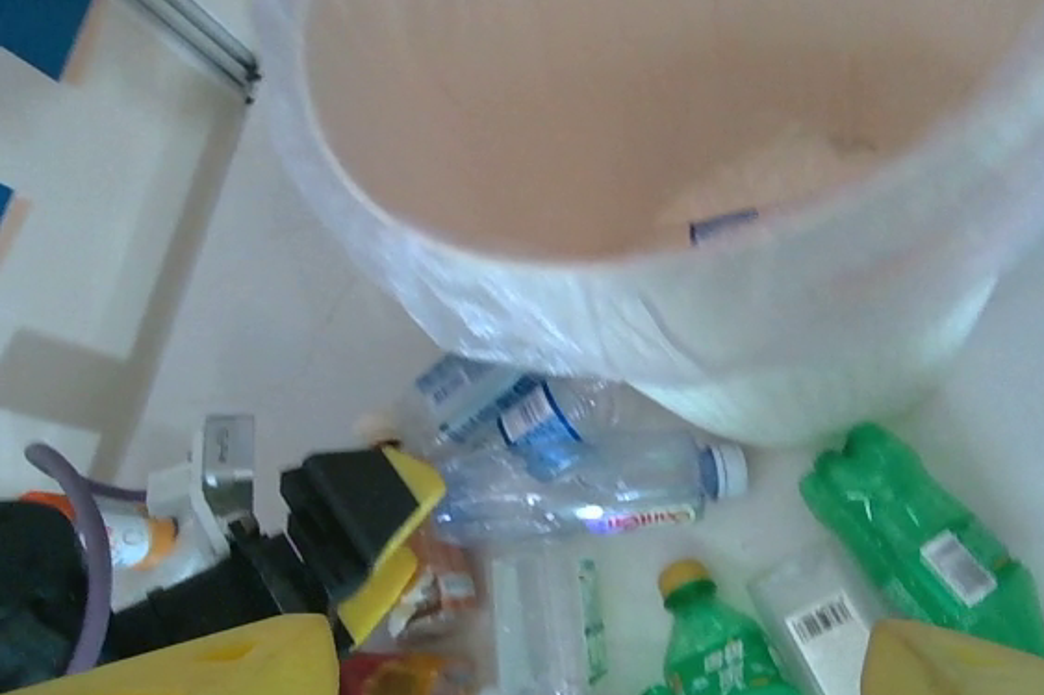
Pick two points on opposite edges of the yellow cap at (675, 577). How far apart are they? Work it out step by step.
Physical size: about 2.8 cm
Opposite edges: (659, 585), (703, 566)
Size in the image = sqrt((703 - 659)^2 + (585 - 566)^2) = 48 px
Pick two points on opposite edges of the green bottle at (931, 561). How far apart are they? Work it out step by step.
Physical size: about 5.9 cm
Opposite edges: (889, 602), (977, 518)
Size in the image = sqrt((977 - 889)^2 + (602 - 518)^2) = 122 px
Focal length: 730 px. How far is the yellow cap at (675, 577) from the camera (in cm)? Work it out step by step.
Distance from the camera = focal length * physical size / size in the image = 730 * 2.8 / 48 = 42.6 cm
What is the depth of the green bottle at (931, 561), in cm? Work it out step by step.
Distance from the camera = focal length * physical size / size in the image = 730 * 5.9 / 122 = 35.3 cm
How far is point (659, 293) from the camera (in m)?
0.166
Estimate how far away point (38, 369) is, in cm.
65.6
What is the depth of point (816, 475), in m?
0.395
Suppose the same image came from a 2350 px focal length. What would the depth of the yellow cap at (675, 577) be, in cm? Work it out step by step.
Distance from the camera = focal length * physical size / size in the image = 2350 * 2.8 / 48 = 137.1 cm
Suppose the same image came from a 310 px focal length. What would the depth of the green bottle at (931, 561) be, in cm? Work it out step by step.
Distance from the camera = focal length * physical size / size in the image = 310 * 5.9 / 122 = 15.0 cm
